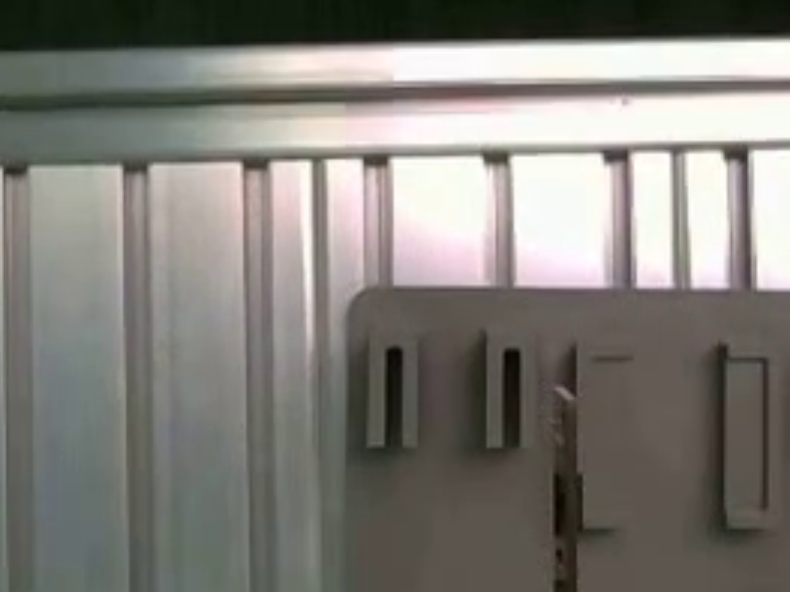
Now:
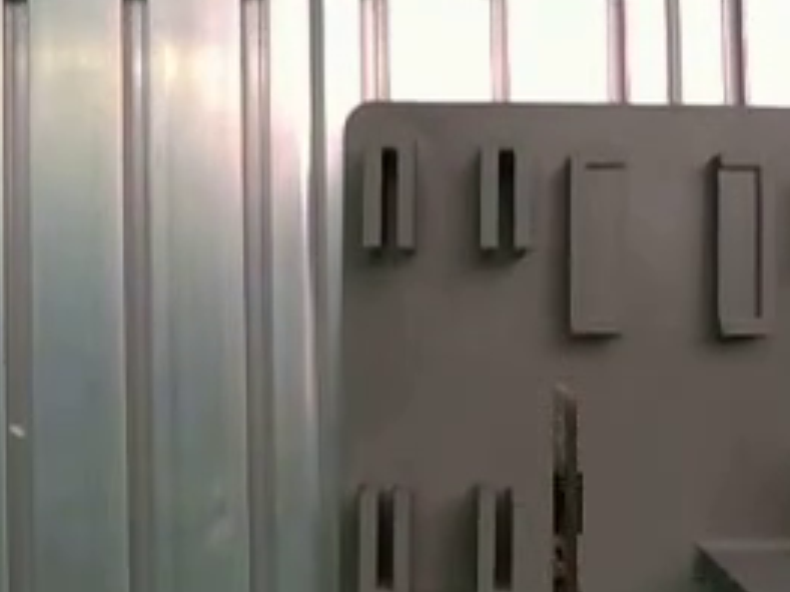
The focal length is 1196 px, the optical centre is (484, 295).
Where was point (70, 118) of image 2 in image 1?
[73, 296]
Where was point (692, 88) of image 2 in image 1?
[698, 266]
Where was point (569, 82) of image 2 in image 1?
[573, 257]
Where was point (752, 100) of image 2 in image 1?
[759, 281]
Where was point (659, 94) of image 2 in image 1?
[665, 274]
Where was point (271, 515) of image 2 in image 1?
out of view
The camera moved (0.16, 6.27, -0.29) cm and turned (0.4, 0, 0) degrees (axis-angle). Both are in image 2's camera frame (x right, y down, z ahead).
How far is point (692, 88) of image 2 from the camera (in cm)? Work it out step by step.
Same point in image 1: (698, 266)
Lens distortion: small
Corrected for the turn = (698, 266) rotated by (-0.4, 0, 0) degrees = (698, 274)
Parallax in y = 274 - 88 = 186 px
Pixels from centre = 274 - 295 = -21 px
Depth = (focal length * move down - pixels from centre * move ahead) / parallax = (1196 * 6.27 - (-21) * (-0.29)) / 186 = (7498.92 - 6.09) / 186 = 7492.83 / 186 = 40.3 cm
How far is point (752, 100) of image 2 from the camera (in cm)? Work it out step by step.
Same point in image 1: (759, 281)
Lens distortion: small
Corrected for the turn = (759, 281) rotated by (-0.4, 0, 0) degrees = (759, 289)
Parallax in y = 289 - 100 = 189 px
Pixels from centre = 289 - 295 = -6 px
Depth = (focal length * move down - pixels from centre * move ahead) / parallax = (1196 * 6.27 - (-6) * (-0.29)) / 189 = (7498.92 - 1.74) / 189 = 7497.18 / 189 = 39.7 cm
